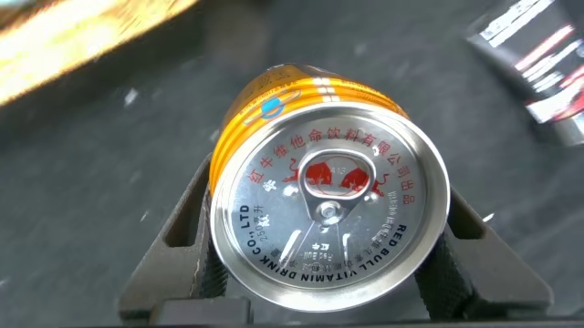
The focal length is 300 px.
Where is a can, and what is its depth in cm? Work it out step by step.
Location: (329, 186)
Edge pixels: (213, 154), (437, 238)
Size in pixels = √((437 − 213)² + (238 − 154)²) = 239 px
Actual size ≈ 6.8 cm
Distance from the camera = focal length × actual size / size in pixels = 300 × 6.8 / 239 = 8.5 cm
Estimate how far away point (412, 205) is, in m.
0.081
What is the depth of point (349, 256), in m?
0.084
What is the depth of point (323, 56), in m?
0.202
